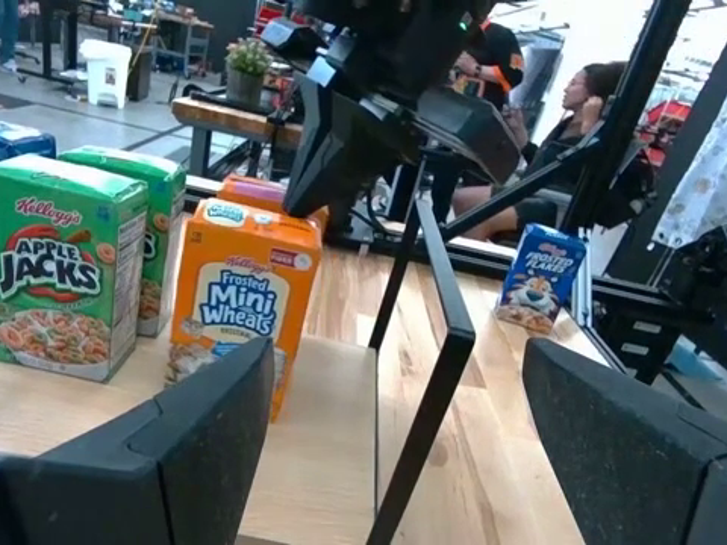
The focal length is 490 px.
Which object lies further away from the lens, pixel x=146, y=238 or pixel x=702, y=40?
pixel x=702, y=40

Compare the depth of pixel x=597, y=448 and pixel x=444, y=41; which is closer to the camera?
pixel x=597, y=448

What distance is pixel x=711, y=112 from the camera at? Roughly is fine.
2594 millimetres

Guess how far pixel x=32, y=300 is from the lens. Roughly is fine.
285 millimetres

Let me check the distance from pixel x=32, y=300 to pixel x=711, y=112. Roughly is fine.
3201 millimetres

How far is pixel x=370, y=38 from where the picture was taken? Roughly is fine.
260 millimetres

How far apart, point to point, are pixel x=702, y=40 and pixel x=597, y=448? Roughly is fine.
4032 millimetres

